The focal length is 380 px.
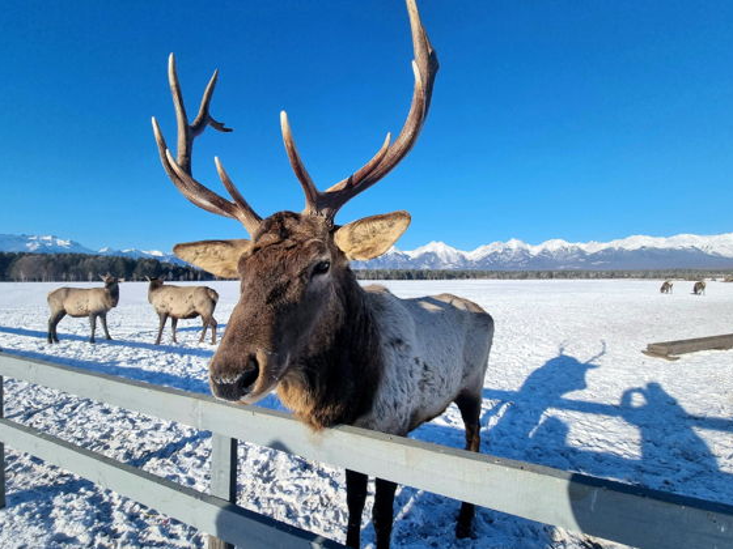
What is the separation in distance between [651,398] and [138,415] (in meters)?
8.88

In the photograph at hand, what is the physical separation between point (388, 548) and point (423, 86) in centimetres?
323

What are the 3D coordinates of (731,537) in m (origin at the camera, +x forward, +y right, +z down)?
(0.99, 0.96, 0.69)

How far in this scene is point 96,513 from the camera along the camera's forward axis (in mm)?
3382

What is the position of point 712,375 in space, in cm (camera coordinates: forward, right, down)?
(846, 775, 227)

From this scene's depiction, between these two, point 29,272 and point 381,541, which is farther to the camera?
point 29,272

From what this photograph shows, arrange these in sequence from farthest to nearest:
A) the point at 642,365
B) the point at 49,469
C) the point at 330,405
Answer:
the point at 642,365 → the point at 49,469 → the point at 330,405

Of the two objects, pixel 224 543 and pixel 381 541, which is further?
pixel 381 541

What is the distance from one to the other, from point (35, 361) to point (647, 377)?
414 inches

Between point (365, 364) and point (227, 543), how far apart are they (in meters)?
1.19

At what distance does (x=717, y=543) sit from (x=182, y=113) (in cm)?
394

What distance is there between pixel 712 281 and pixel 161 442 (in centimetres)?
9366

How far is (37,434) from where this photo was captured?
2.65 meters

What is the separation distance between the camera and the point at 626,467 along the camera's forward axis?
4.63 meters

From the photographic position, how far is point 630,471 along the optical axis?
14.9 feet

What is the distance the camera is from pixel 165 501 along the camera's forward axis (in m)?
2.04

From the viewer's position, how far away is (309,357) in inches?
80.6

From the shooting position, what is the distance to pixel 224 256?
2615mm

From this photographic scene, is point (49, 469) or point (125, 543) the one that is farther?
point (49, 469)

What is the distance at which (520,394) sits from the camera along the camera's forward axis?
7.49 meters

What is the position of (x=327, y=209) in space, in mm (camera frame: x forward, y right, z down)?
(2407, -249, -415)

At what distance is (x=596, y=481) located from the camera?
119 centimetres

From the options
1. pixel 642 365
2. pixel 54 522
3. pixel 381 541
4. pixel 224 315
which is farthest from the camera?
pixel 224 315
